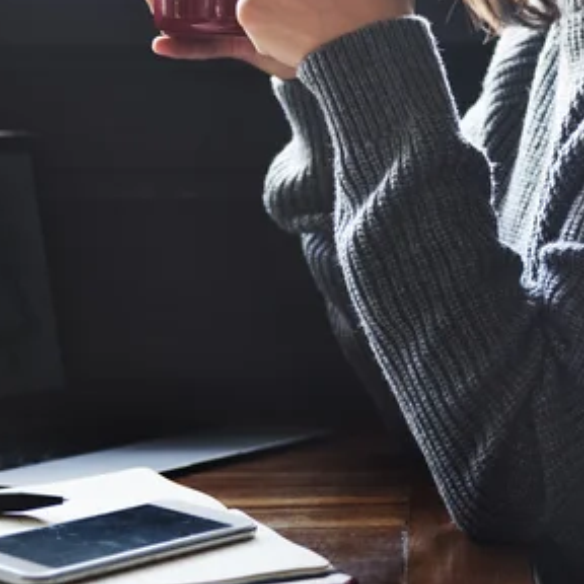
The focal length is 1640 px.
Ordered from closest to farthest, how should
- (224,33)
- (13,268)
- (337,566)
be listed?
(337,566) < (224,33) < (13,268)

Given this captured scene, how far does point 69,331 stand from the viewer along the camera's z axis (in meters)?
1.62

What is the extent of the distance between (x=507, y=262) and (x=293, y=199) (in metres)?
0.39

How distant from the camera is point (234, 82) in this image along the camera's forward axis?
61.7 inches

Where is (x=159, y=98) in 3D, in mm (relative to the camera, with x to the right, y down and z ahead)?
(-126, -185, 1571)

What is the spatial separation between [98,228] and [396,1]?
0.59m

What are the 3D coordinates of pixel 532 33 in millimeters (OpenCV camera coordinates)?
(212, -229, 1436)

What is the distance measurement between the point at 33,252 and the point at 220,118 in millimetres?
239

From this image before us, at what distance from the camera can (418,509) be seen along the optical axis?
109cm

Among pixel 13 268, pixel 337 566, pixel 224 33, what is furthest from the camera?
pixel 13 268

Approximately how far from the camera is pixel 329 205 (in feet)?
4.47

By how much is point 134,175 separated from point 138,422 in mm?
284

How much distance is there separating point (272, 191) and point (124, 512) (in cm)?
49

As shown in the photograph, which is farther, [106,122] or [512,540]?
[106,122]

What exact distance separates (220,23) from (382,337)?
0.28 m

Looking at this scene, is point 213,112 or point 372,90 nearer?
point 372,90

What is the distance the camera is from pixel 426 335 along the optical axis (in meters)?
1.00

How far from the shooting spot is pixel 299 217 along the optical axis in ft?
4.51

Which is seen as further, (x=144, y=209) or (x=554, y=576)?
(x=144, y=209)

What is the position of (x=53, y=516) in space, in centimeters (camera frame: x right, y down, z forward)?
(-14, 14, 101)

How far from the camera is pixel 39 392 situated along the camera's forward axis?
1.42 metres

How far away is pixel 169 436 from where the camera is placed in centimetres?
134

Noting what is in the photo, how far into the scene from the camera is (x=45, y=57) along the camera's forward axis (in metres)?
1.57
